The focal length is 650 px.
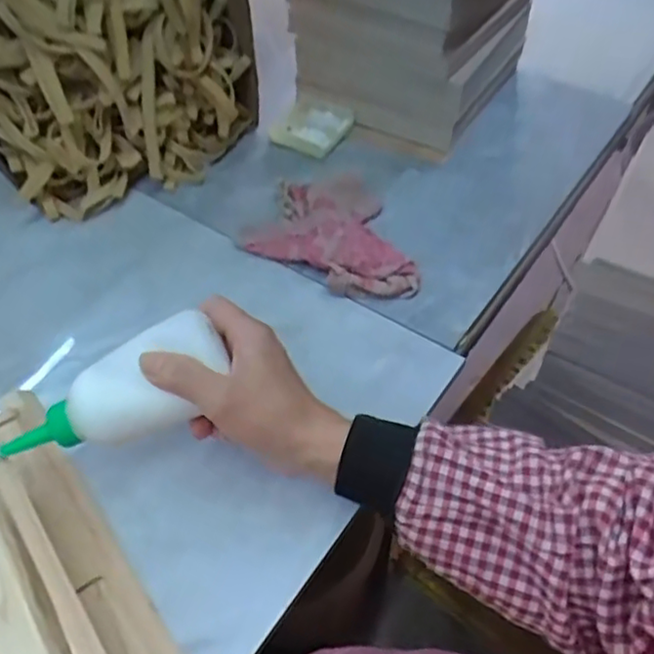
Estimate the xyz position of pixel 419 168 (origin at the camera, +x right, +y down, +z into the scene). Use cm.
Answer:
(9.3, -16.0, 65.6)

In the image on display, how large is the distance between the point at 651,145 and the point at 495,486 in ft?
1.11

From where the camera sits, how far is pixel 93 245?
0.62m

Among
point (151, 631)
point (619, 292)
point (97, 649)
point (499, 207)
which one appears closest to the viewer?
point (97, 649)

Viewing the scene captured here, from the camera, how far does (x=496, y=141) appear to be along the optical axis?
2.173 ft

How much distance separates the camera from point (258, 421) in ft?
1.26

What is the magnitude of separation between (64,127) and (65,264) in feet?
0.40

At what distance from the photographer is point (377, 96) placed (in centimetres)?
67.2

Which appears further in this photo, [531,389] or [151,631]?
[531,389]

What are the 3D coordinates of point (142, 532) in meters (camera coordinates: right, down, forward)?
(-0.125, 0.139, 0.442)

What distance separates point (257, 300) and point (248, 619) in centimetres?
25.5

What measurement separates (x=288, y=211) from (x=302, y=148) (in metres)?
0.11

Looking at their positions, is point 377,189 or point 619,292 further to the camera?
point 377,189

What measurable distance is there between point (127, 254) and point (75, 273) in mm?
50

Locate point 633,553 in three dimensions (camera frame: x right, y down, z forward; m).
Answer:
(0.152, 0.112, 0.322)

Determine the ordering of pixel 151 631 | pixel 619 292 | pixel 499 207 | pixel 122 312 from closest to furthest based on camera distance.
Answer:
pixel 151 631 < pixel 619 292 < pixel 122 312 < pixel 499 207

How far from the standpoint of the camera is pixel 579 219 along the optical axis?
134.6cm

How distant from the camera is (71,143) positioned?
0.58 metres

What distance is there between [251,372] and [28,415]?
0.21 metres

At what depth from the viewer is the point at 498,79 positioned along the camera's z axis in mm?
713

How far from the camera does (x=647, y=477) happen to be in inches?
13.37

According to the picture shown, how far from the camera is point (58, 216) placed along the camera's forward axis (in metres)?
0.64

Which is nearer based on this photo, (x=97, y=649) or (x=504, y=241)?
(x=97, y=649)
